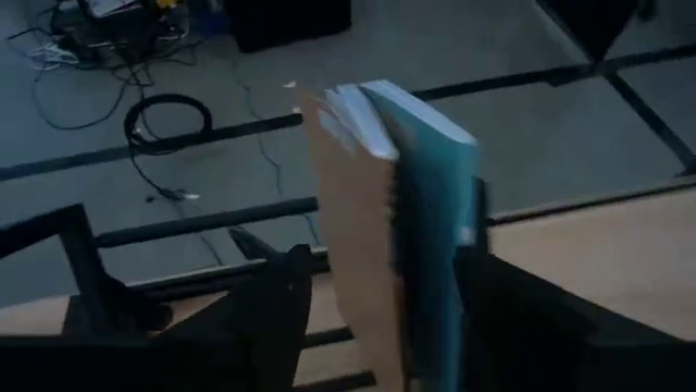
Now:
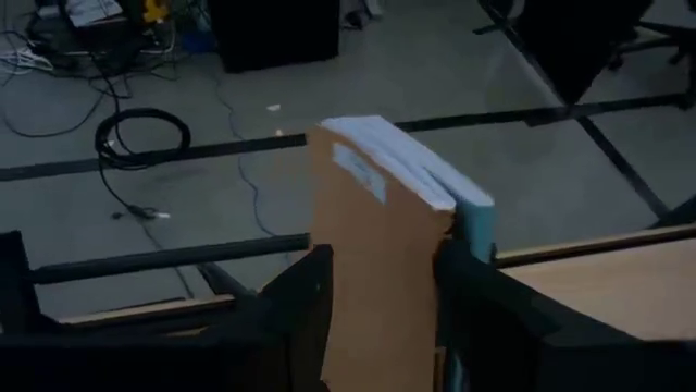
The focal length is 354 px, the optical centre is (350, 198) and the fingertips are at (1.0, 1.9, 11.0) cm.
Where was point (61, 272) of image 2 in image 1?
[120, 239]
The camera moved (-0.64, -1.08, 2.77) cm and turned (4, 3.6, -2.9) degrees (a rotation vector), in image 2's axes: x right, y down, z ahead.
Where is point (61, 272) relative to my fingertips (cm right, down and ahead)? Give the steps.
Same point in image 1: (120, 239)
Lens distortion: small
Without the rotation = (120, 239) rotated by (-4, -3.6, 2.9) degrees = (82, 254)
Shift in x = 82 - 61 = 21 px
Pixels from centre = 82 - 350 = -268 px
Depth = (focal length · move right - pixels from centre · move ahead) / shift = (354 · (-0.64) - (-268) · 2.77) / 21 = (-226.56 - (-742.36)) / 21 = 515.8 / 21 = 24.6 cm
Right of the camera ≈ -20.5 cm
Down from the camera ≈ 5.2 cm
Offset = (right, down, depth) - fingertips = (-20.5, 5.2, 24.6) - (1.0, 1.9, 11.0) = (-21.5, 3.3, 13.6) cm
Would closing now pinch that exact spot? no
